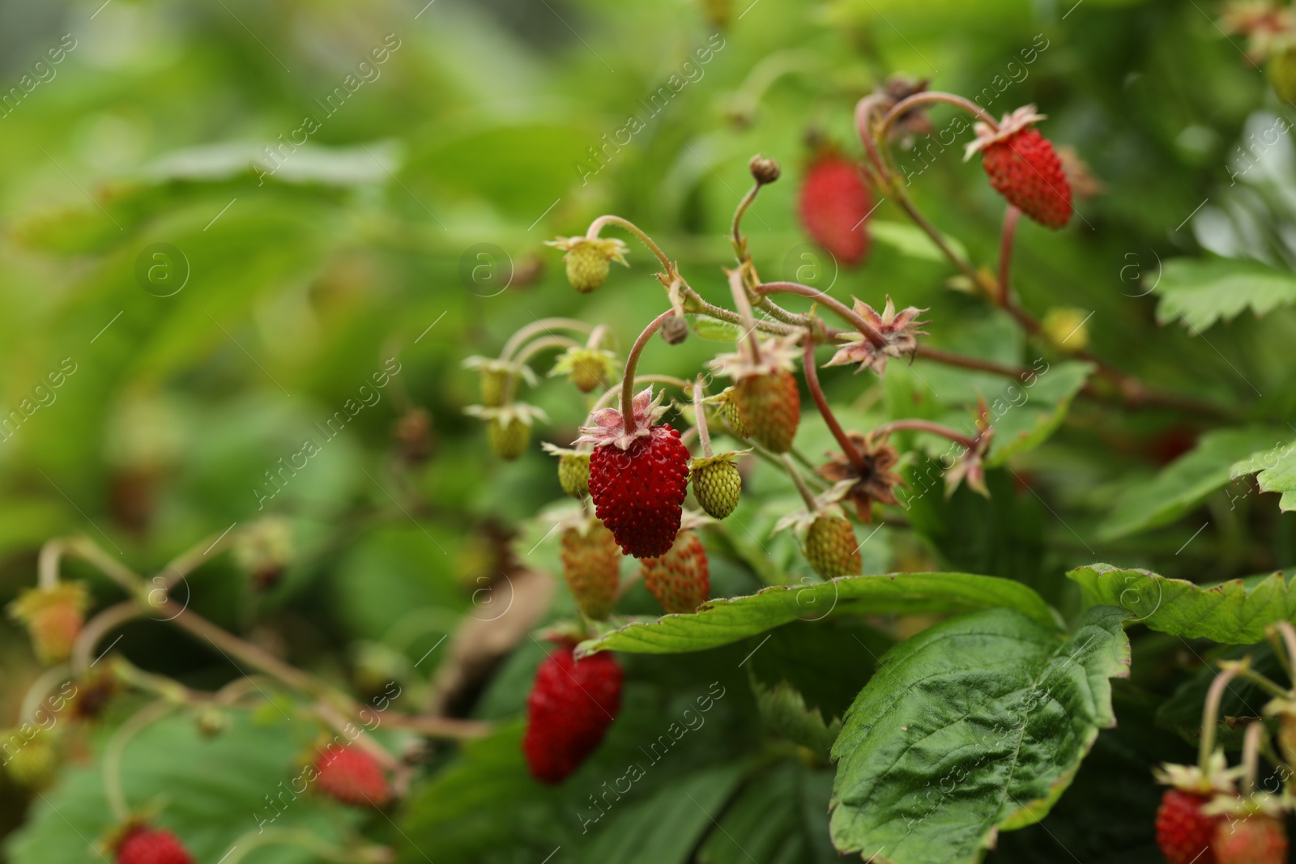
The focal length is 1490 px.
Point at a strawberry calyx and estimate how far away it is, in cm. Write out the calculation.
Pixel: (619, 423)
Opposite edges: (573, 443), (665, 394)
Size in pixels = √((665 - 573)² + (443 - 394)²) = 104 px
Physical size ≈ 1.1 cm
Distance from the camera = focal length · physical size / size in pixels = 1490 · 1.1 / 104 = 15.8 cm
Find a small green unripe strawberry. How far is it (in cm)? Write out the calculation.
Pixel: (591, 568)
Opposite edges: (586, 520), (599, 618)
Size in pixels = √((599 - 586)² + (618 - 520)²) = 99 px
Physical size ≈ 1.2 cm
Distance from the camera = focal length · physical size / size in pixels = 1490 · 1.2 / 99 = 18.1 cm
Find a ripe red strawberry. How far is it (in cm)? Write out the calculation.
Pixel: (638, 477)
Opposite edges: (635, 397), (650, 557)
Size in pixels = √((650 - 635)² + (557 - 397)²) = 161 px
Physical size ≈ 1.6 cm
Distance from the camera = focal length · physical size / size in pixels = 1490 · 1.6 / 161 = 14.8 cm
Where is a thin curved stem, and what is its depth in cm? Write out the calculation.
Pixel: (827, 410)
Opposite edges: (807, 339), (859, 470)
Size in pixels = √((859 - 807)² + (470 - 339)²) = 141 px
Physical size ≈ 1.5 cm
Distance from the camera = focal length · physical size / size in pixels = 1490 · 1.5 / 141 = 15.9 cm
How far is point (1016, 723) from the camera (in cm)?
15.4
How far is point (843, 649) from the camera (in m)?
0.176
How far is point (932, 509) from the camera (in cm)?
18.5
